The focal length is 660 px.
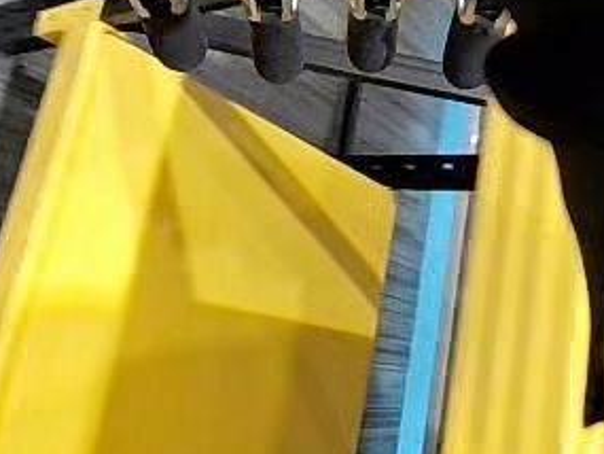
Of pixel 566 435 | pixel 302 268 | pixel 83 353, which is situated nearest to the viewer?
pixel 566 435

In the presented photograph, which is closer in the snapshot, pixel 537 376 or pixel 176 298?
pixel 537 376

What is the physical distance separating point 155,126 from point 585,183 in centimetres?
46.5

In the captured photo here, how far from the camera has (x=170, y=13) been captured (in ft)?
0.489

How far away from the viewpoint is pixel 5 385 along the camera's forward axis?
0.398 meters

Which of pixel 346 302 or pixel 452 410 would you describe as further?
pixel 346 302

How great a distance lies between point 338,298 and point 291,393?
11.7 cm

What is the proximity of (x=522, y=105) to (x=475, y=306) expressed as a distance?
158mm

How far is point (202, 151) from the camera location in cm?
54.2

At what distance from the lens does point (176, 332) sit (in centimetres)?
51.2

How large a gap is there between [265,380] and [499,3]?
0.559 metres

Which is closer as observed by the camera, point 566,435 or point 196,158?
point 566,435

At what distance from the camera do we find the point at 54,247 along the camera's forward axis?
1.397 feet

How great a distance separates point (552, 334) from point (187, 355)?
0.369m

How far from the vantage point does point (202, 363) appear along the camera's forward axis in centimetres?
53.4

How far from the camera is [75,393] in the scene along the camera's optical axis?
1.438 ft

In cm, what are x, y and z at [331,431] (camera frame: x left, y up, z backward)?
(-3.0, -20.7, -67.6)

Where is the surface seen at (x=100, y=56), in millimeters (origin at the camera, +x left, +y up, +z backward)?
(139, 118, -457)

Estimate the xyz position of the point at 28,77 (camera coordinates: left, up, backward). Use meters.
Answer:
(0.253, 0.139, -0.616)

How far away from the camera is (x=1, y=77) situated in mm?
597

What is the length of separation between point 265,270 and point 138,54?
0.221 meters

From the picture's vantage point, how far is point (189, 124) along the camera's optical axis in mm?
530

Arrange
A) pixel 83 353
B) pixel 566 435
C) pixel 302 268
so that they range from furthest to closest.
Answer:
pixel 302 268 → pixel 83 353 → pixel 566 435
